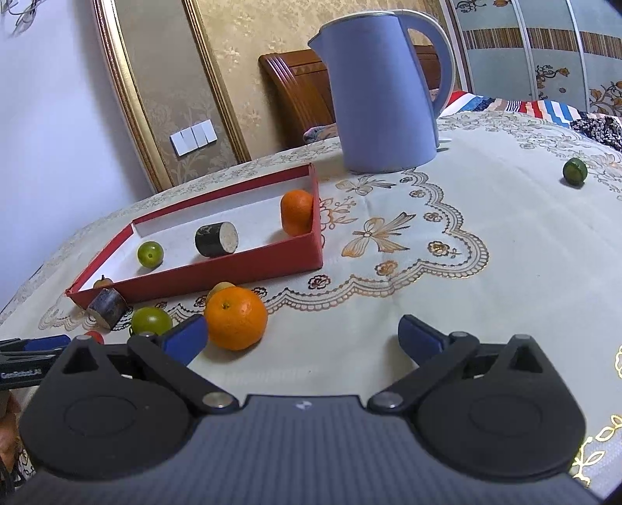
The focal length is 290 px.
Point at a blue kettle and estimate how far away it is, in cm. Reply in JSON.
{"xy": [381, 89], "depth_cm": 33.7}
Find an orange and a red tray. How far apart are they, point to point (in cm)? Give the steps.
Orange: pixel (236, 319), depth: about 17.3 cm
Red tray: pixel (218, 272), depth: about 24.3 cm
Offset in the image plane: about 3.9 cm
Depth offset = 24.3 - 17.3 = 7.0 cm
Distance = sqrt(offset in the image plane^2 + depth offset^2) = sqrt(3.9^2 + 7.0^2) = 8.0 cm
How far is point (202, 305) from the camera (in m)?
0.241
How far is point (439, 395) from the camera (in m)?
0.054
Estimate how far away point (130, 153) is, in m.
0.948
